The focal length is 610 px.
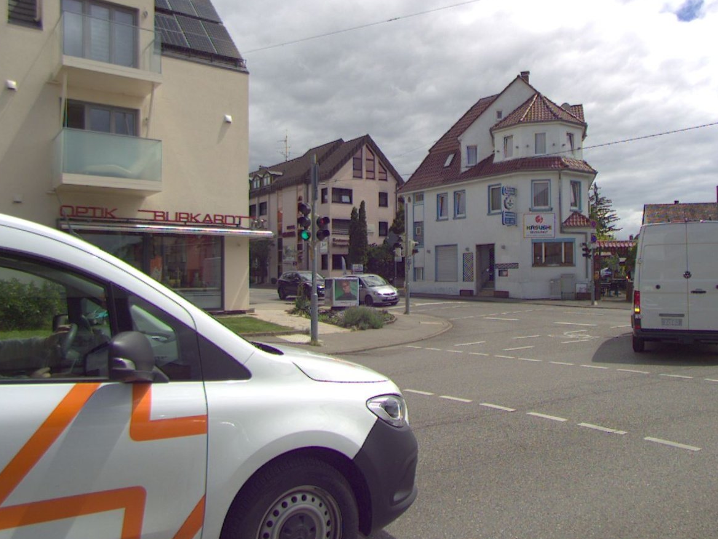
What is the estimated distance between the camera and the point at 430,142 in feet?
144

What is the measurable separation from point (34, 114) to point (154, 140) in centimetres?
301

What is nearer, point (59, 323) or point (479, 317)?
point (59, 323)

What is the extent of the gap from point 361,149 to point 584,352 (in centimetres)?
4908

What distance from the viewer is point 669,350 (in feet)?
38.1

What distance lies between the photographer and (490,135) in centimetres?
3927

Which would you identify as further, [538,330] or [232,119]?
[232,119]

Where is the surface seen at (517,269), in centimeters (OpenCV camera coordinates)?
(950, -3, 3580)

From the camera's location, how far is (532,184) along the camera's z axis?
35.8 m

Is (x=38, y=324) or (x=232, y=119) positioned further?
(x=232, y=119)

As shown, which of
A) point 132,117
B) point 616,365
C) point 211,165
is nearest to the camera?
point 616,365

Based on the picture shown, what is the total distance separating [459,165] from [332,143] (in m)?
24.3

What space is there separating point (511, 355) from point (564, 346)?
186 cm

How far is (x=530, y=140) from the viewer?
35.9m

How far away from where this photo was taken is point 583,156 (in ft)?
119

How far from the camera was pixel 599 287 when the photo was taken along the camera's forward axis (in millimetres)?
39610

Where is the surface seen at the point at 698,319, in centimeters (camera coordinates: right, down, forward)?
(613, 86, 1075)

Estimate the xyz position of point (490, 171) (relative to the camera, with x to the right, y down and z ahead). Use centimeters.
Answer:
(814, -576, 3693)

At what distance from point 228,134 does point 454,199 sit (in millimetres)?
24056

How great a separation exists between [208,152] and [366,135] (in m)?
41.8

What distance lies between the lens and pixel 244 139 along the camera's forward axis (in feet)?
62.6

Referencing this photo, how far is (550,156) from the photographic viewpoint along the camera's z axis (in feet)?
116

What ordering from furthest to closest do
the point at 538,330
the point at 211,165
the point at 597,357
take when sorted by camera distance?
the point at 211,165, the point at 538,330, the point at 597,357
